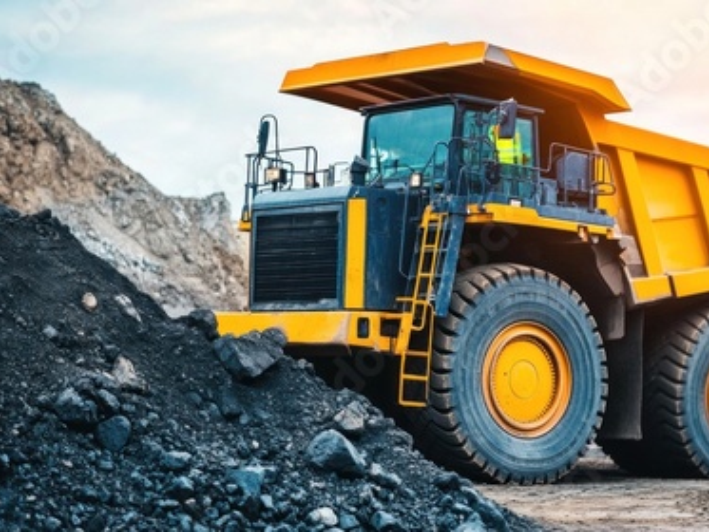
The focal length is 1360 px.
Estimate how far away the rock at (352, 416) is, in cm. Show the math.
Edges: (340, 430), (364, 408)
Real size ≈ 18.2 cm
Size in the image = √((364 − 340)² + (430 − 408)²) = 33 px
Depth = focal length × real size / size in the image = 1360 × 18.2 / 33 = 750.1 cm
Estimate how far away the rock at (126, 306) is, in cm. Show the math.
Edges: (117, 294), (141, 322)
Real size ≈ 21.3 cm
Size in the image = √((141 − 117)² + (322 − 294)²) = 37 px
Depth = focal length × real size / size in the image = 1360 × 21.3 / 37 = 782.9 cm
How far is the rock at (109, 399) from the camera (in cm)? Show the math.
Edges: (103, 388), (114, 414)
Real size ≈ 13.6 cm
Size in the image = √((114 − 103)² + (414 − 388)²) = 28 px
Depth = focal length × real size / size in the image = 1360 × 13.6 / 28 = 660.6 cm
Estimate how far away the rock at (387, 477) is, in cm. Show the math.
Edges: (368, 466), (400, 486)
Real size ≈ 19.1 cm
Size in the image = √((400 − 368)² + (486 − 466)²) = 38 px
Depth = focal length × real size / size in the image = 1360 × 19.1 / 38 = 683.6 cm
